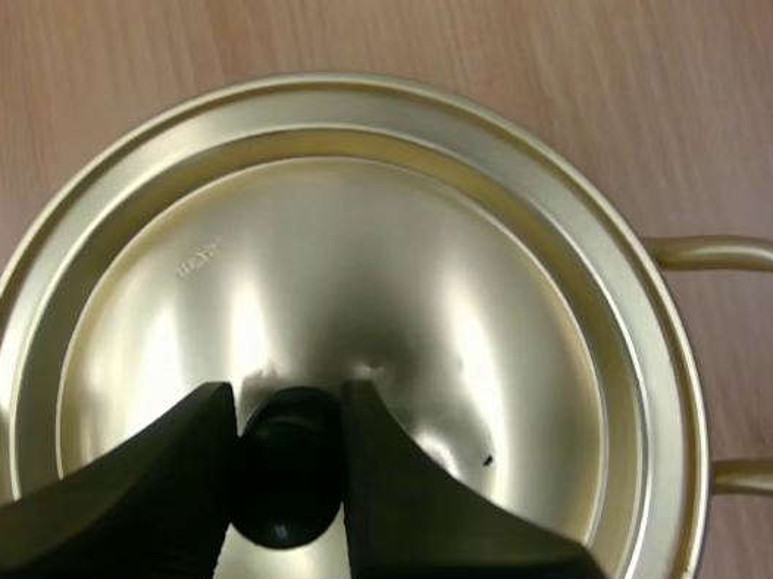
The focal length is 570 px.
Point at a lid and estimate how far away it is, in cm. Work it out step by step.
Location: (520, 372)
Edges: (7, 269), (693, 371)
Apparent size = sqrt((693 - 7)^2 + (371 - 269)^2) = 694 px
Real size: about 16.0 cm
Distance from the camera = focal length * real size / apparent size = 570 * 16.0 / 694 = 13.1 cm
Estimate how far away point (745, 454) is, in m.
0.183
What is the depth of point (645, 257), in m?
0.123
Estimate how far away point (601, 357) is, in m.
0.131
